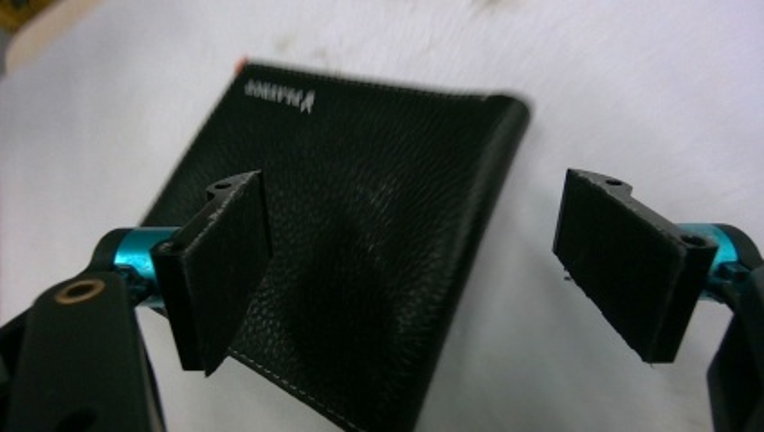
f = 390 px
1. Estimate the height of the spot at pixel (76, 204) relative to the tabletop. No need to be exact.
Approx. 0 mm.
